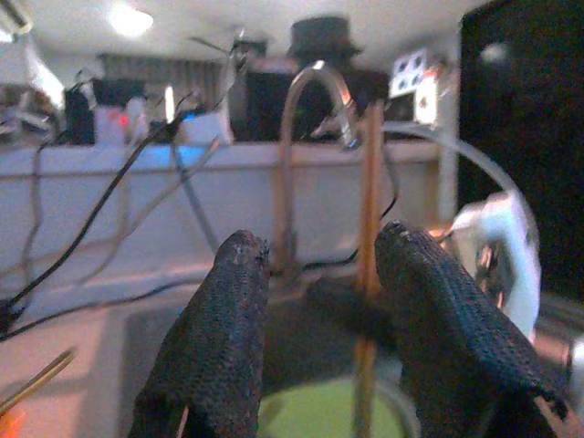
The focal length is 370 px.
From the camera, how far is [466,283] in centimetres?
7.1

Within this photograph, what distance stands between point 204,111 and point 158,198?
0.484ft

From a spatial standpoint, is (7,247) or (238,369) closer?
(238,369)

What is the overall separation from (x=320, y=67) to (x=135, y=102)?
282 mm

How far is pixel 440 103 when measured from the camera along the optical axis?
66.7 centimetres

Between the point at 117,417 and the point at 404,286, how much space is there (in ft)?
1.090

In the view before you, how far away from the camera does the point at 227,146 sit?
57.5 centimetres

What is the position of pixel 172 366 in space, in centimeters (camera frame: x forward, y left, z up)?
(6.0, 2.0, -2.4)

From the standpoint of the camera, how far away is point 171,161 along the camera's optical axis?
54.9cm

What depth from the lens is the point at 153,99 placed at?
0.589 metres

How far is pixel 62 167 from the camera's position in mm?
495

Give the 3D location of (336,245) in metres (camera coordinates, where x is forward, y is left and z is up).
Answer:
(0.715, -0.078, -0.047)

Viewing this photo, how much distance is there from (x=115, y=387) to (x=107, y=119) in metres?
0.395

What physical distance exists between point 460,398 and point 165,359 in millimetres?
49

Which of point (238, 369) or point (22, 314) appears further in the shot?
point (22, 314)

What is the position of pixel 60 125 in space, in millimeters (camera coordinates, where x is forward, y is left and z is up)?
(548, 352, 143)

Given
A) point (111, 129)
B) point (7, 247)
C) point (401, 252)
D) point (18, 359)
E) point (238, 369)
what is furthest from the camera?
point (111, 129)

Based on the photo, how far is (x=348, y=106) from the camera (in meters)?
0.432

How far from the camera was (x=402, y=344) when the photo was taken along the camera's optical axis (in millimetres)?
79

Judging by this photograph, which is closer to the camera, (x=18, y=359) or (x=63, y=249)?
(x=18, y=359)

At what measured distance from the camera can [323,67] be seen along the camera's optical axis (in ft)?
1.530

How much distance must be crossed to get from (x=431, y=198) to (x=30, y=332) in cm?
74.1

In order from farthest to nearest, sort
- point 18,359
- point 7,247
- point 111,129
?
point 111,129, point 7,247, point 18,359
